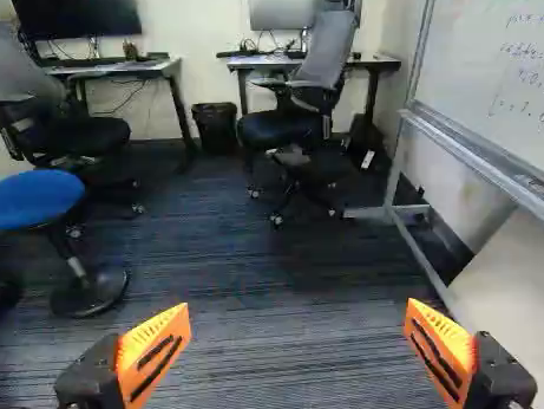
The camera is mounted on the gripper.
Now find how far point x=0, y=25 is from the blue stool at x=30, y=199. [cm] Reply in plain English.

I'd say 125 cm.

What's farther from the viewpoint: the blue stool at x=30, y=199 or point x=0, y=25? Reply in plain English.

Point x=0, y=25 is the more distant one.

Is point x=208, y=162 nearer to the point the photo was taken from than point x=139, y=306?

no

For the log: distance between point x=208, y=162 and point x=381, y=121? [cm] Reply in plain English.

Just about 157 cm.

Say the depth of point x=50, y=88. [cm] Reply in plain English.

Roughly 179 cm from the viewpoint.

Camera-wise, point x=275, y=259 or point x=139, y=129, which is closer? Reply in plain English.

Point x=275, y=259 is closer.

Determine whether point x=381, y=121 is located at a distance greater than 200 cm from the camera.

yes

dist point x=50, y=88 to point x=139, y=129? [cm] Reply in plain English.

Straight line: 112 cm.

